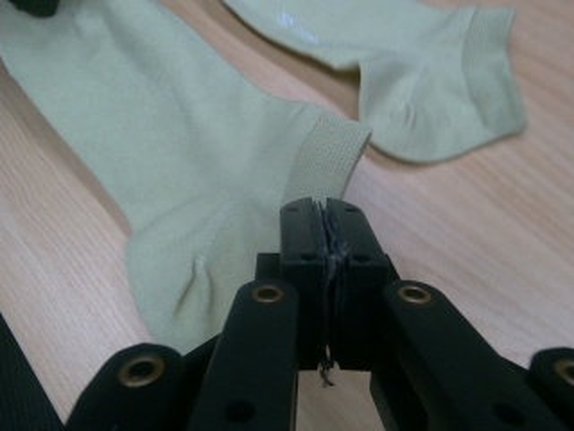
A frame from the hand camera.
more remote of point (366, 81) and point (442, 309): point (366, 81)
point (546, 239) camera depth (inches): 6
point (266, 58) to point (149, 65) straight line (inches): 2
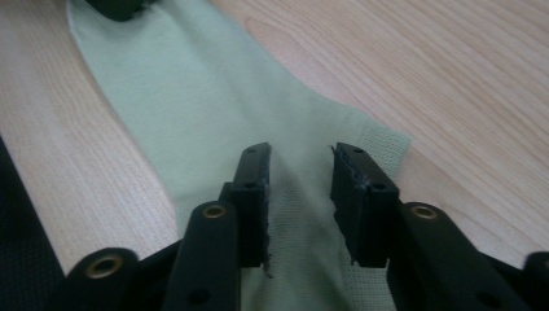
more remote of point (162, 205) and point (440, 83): point (440, 83)
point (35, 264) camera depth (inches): 4
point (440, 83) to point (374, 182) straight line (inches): 4
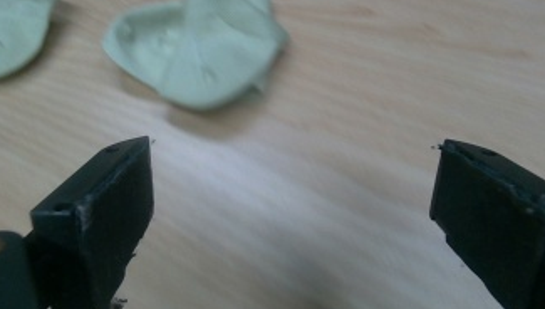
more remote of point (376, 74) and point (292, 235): point (376, 74)
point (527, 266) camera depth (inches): 3
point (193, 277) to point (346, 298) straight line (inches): 2
